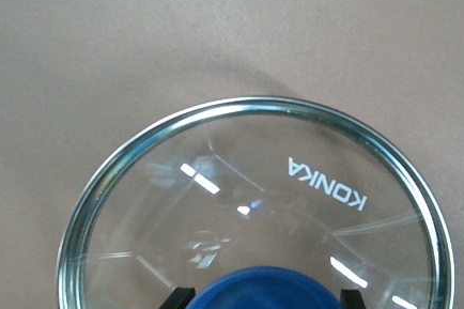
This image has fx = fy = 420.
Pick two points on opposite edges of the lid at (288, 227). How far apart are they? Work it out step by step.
Real size ≈ 16.3 cm
Opposite edges: (69, 225), (446, 229)
Size in the image = √((446 - 69)² + (229 - 225)²) = 377 px
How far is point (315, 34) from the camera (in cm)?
22.1
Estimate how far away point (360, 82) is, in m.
0.23
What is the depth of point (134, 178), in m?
0.22
